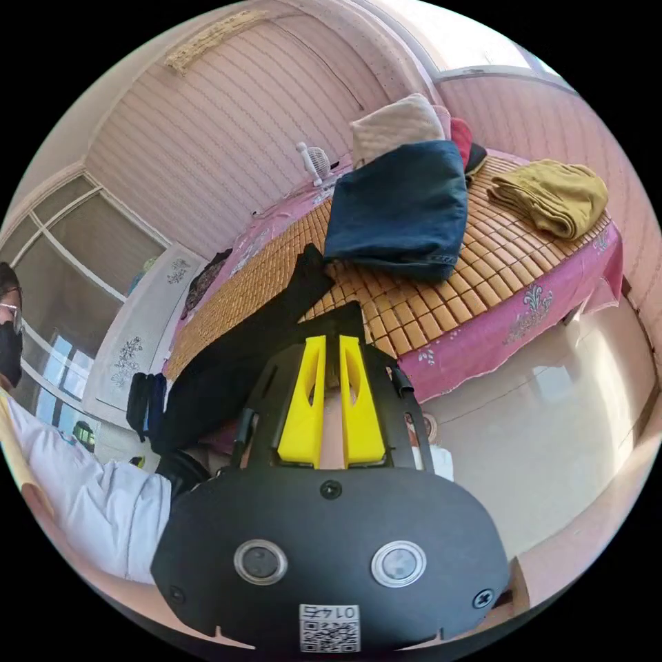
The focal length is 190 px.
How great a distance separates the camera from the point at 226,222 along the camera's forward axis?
169.8cm

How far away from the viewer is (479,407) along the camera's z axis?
21.12 inches

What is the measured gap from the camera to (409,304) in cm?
28.3

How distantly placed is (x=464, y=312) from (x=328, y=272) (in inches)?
12.19

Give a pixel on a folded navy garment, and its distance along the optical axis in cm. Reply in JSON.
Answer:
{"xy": [400, 206], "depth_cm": 29.5}

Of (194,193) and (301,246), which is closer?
(301,246)

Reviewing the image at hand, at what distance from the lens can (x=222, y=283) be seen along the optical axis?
1064 millimetres

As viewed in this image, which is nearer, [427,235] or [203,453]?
[427,235]

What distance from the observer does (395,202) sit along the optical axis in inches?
11.78

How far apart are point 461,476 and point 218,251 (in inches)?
107.93

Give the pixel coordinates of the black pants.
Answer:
[241, 345]

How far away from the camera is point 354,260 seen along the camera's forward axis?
13.30 inches

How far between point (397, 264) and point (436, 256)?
0.197 feet

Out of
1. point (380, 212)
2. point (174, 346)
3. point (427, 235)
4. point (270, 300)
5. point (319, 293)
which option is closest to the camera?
point (427, 235)

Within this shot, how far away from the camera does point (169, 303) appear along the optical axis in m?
1.393

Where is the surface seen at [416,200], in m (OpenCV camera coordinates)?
(0.146, -0.239, 0.271)

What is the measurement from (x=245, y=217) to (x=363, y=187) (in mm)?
1946

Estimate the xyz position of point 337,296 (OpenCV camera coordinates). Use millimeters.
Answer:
(10, -82, 387)

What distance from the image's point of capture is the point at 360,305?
34.2 cm
